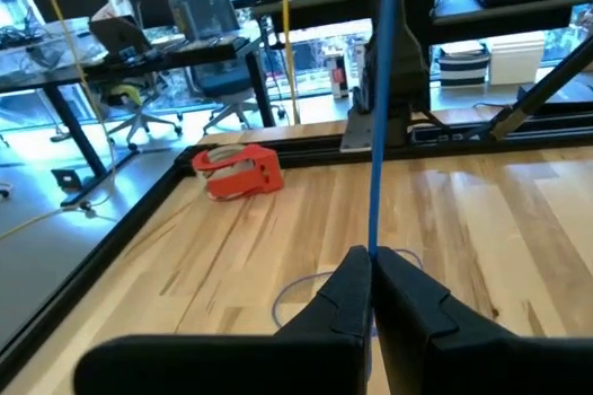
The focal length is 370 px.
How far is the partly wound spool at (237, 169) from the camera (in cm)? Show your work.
Real size ~ 11.0 cm
Edge pixels: (203, 176), (277, 163)
Apparent size = sqrt((277 - 203)**2 + (176 - 163)**2) = 75 px
Depth = focal length * real size / apparent size = 370 * 11.0 / 75 = 54.3 cm
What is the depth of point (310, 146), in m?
0.626
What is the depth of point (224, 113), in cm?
296.9
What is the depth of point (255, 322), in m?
0.350
